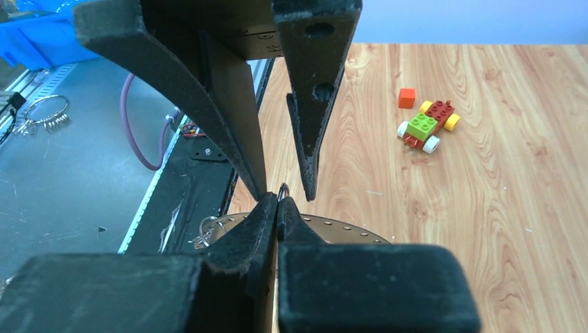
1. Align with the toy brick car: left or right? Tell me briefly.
Right!
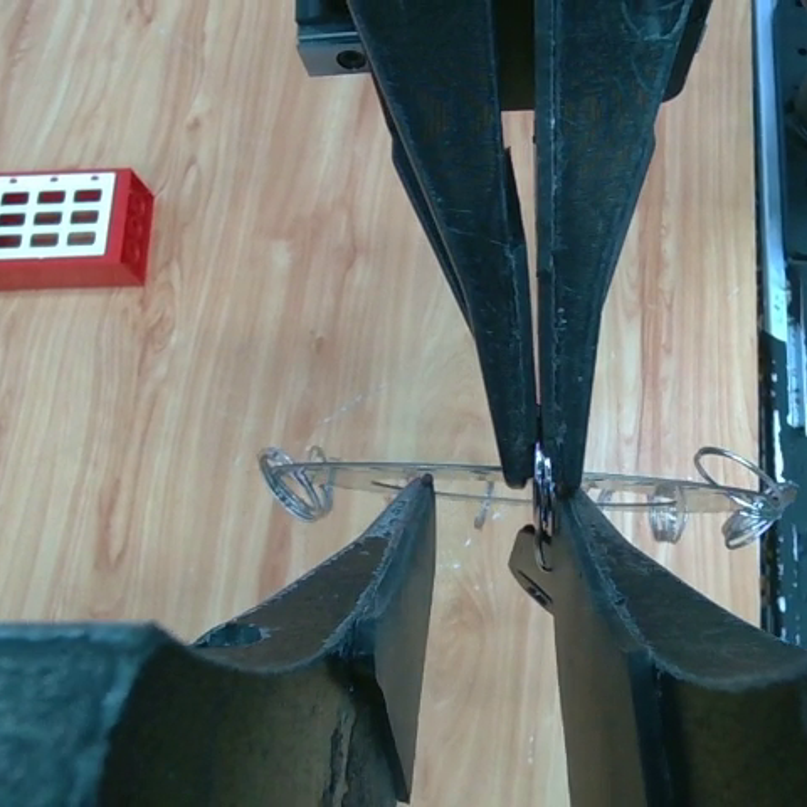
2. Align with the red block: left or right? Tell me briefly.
Left!
